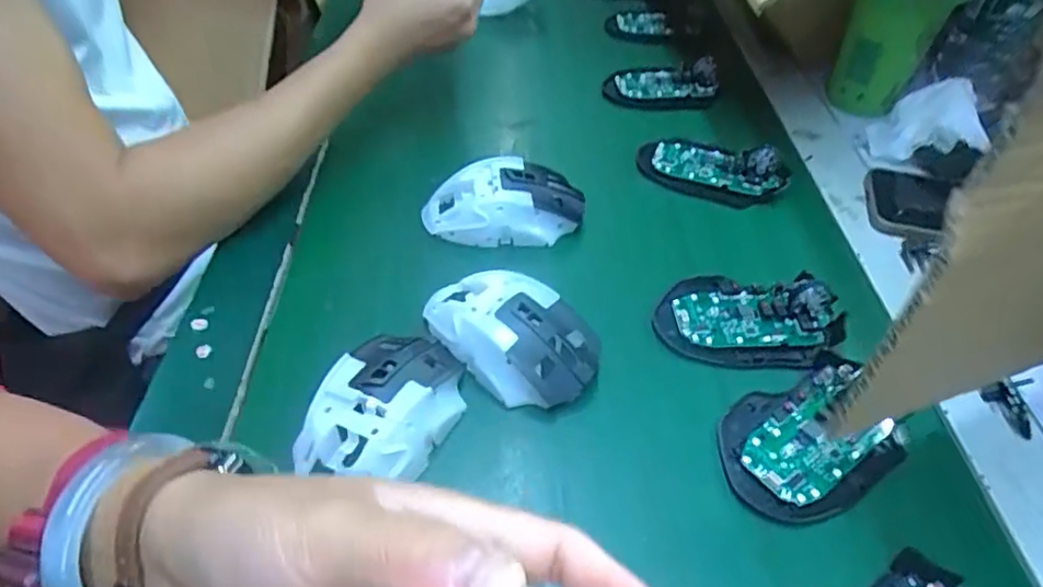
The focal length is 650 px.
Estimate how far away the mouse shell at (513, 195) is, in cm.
47.6
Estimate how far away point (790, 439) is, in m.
0.341
